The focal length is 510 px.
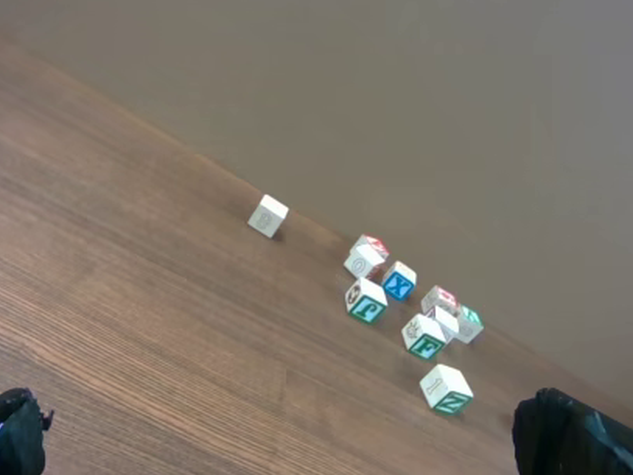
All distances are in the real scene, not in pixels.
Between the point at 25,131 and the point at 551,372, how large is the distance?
0.701 m

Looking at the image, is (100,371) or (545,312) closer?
(100,371)

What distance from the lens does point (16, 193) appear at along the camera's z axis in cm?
36.9

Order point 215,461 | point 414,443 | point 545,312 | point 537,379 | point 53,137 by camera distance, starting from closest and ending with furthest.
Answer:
point 215,461 → point 414,443 → point 53,137 → point 537,379 → point 545,312

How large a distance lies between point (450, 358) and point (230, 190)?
31.2 centimetres

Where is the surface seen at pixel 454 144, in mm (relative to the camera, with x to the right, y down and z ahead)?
(162, -110, 605)

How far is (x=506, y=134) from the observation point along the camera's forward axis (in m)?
0.597

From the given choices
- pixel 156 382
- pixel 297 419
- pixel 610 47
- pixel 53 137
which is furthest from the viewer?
pixel 610 47

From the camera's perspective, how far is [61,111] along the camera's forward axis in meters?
0.505

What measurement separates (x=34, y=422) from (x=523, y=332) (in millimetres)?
726

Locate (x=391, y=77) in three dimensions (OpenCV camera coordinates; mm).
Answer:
(83, -180, 572)

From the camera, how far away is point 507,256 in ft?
2.196

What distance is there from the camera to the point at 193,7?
548mm

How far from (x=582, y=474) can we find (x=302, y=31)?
544 mm

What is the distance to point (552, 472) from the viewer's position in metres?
0.091

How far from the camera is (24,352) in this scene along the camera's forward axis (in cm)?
27.3

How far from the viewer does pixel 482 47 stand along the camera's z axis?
0.553 meters

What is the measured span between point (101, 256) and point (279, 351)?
0.511 ft

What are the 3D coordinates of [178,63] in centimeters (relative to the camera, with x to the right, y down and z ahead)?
(-16.1, -20.2, 57.6)

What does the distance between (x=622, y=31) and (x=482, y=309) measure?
0.368 meters

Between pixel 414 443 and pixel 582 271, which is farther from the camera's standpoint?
pixel 582 271

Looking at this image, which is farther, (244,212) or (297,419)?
(244,212)

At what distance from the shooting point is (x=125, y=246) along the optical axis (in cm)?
39.6
